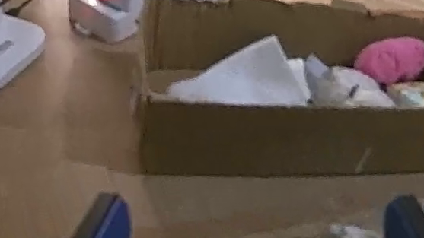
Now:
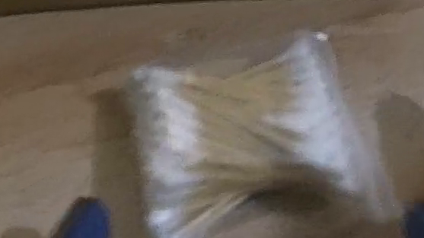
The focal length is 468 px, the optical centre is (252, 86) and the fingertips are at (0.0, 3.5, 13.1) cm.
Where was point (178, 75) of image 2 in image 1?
[361, 230]
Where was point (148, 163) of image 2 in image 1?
out of view
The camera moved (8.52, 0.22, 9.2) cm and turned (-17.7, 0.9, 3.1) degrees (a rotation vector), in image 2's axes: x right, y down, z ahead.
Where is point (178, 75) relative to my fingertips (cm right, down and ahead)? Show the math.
Match in image 1: (361, 230)
Lens distortion: large, but it mostly cancels out here
With the camera's turn undone = (361, 230) rotated by (17.7, -0.9, -3.1) degrees = (352, 75)
Disparity in x = 352 − 178 = 174 px
Pixels from centre = 352 − 252 = 100 px
Depth = (focal length × move right − pixels from centre × move ahead) ÷ disparity = (468 × 8.52 − 100 × 9.2) ÷ 174 = (3987.36 − 920) ÷ 174 = 3067.36 ÷ 174 = 17.6 cm
Right of the camera = (x − centre x) × depth ÷ focal length = (178 − 252) × 17.6 ÷ 468 = -2.8 cm
Down from the camera = (y − centre y) × depth ÷ focal length = (75 − 86) × 17.6 ÷ 468 = -0.4 cm
Offset = (right, down, depth) − fingertips = (-2.8, -0.4, 17.6) − (0.0, 3.5, 13.1) = (-2.8, -3.9, 4.5) cm
Between the fingers? no
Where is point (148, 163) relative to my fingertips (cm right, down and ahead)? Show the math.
Match in image 1: out of view, so can't triangulate
Depth ≈ 14.1 cm
Right of the camera = (x − centre x) × depth ÷ focal length = (148 − 252) × 14.1 ÷ 468 = -3.1 cm
Down from the camera = (y − centre y) × depth ÷ focal length = (163 − 86) × 14.1 ÷ 468 = 2.3 cm
Offset = (right, down, depth) − fingertips = (-3.1, 2.3, 14.1) − (0.0, 3.5, 13.1) = (-3.1, -1.2, 1.0) cm
Between the fingers? maybe
